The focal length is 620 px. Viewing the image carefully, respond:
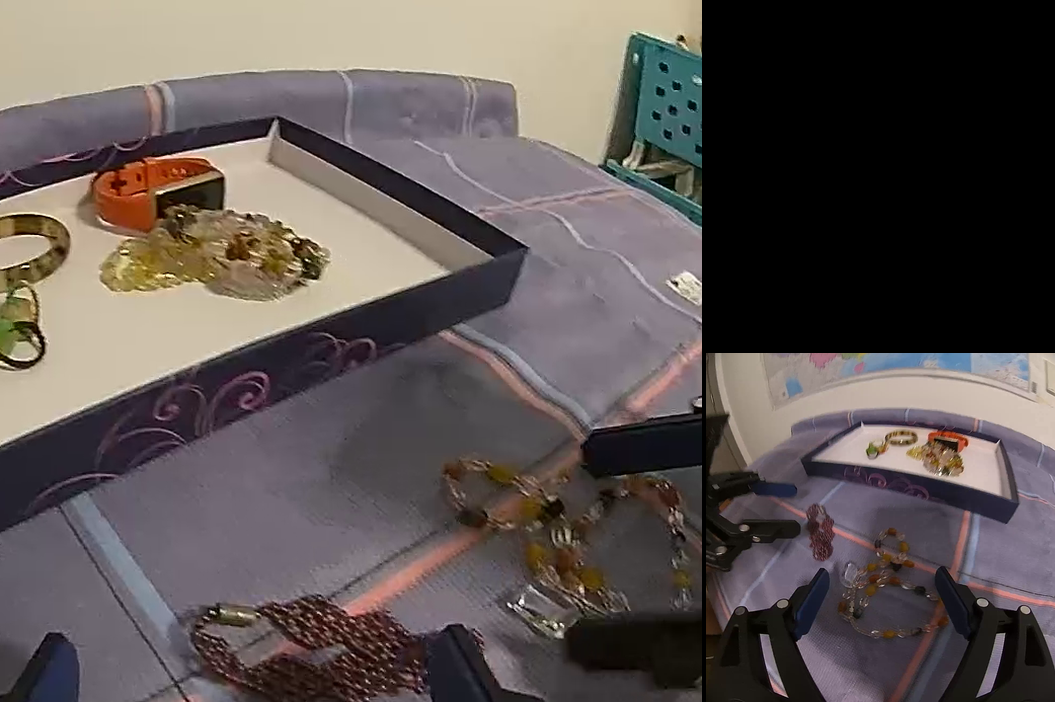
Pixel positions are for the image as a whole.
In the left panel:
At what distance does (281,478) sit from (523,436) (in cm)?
9.2

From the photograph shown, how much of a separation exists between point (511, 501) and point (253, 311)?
12.5 centimetres

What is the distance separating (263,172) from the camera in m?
0.37

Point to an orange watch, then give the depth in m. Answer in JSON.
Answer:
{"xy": [160, 190], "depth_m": 0.274}

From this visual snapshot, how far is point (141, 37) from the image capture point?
1.211 ft

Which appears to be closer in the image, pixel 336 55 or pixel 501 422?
pixel 501 422

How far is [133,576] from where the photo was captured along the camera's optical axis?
0.15m

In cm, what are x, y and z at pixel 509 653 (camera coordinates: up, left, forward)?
(-7.8, -4.5, 14.8)

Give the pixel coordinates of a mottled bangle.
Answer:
[6, 253]

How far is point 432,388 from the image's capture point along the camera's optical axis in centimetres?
23.2

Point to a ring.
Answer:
(1, 333)

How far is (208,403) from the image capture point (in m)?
0.18

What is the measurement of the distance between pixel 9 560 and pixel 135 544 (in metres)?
0.04

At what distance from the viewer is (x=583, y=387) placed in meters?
0.25

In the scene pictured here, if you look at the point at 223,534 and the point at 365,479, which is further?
the point at 365,479

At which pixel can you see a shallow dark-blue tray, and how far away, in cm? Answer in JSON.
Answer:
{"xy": [147, 433], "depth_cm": 17.1}

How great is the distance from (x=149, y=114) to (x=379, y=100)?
214 mm

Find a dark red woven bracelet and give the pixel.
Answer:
(309, 657)

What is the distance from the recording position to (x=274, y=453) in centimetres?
19.1

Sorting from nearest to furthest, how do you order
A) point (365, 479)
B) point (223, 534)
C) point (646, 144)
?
point (223, 534) < point (365, 479) < point (646, 144)

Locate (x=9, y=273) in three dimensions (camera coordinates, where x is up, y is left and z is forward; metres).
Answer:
(0.039, 0.141, 0.233)

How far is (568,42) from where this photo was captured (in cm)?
69.6
